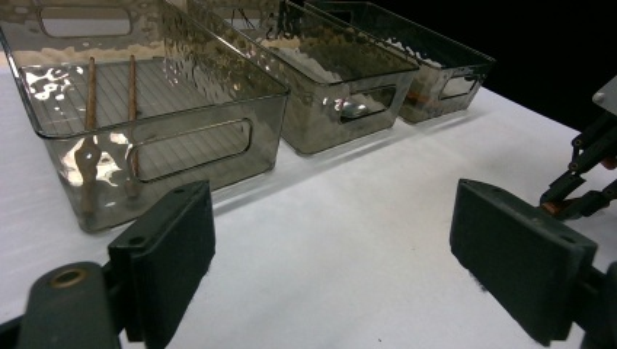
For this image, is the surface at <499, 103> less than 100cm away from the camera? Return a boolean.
True
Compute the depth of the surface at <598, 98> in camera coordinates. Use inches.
Roughly 10.9in from the viewpoint.
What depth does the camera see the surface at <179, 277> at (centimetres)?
I'd say 7.5cm.
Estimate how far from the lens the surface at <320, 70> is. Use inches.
I'd estimate 18.2in.
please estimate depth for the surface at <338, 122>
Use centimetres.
The camera is 30.3cm from the surface at <338, 122>.
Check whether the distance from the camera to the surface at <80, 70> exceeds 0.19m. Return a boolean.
True
